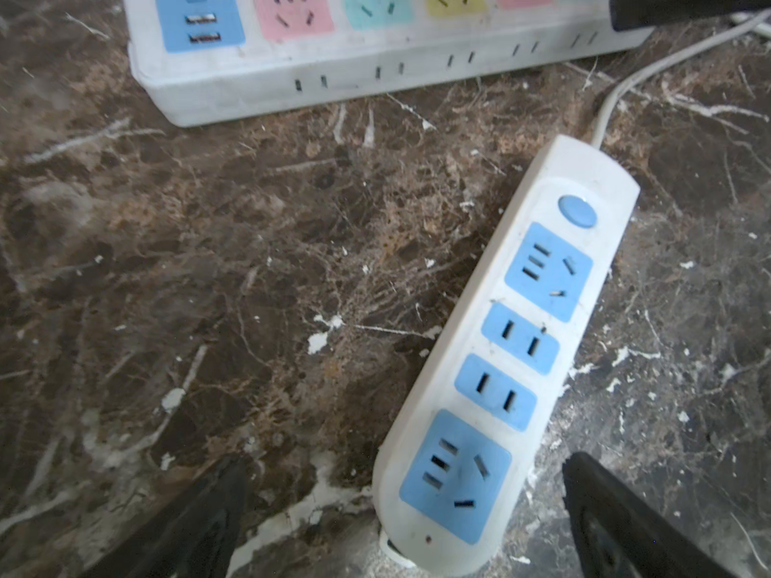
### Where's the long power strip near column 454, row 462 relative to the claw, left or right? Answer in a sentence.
The answer is right.

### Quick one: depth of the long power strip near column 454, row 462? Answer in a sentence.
Its depth is about 12.2 centimetres.

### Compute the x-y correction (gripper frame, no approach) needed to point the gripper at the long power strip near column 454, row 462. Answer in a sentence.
It's 2.0 centimetres right and 2.2 centimetres down.

